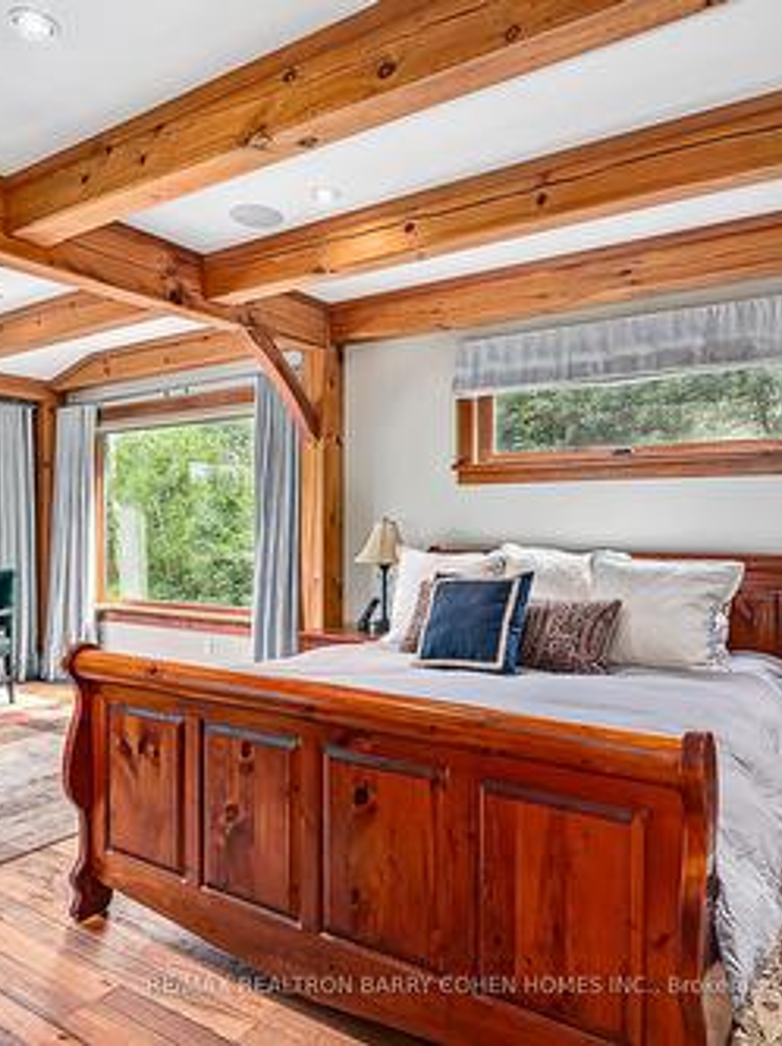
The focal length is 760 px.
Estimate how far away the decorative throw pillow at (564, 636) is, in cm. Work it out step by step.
Opposite edges: (522, 636), (614, 636)
Physical size ≈ 33.8 cm
Size in pixels = 614 − 522 = 92 px
Depth = focal length × physical size ÷ size in pixels = 760 × 33.8 ÷ 92 = 279.2 cm
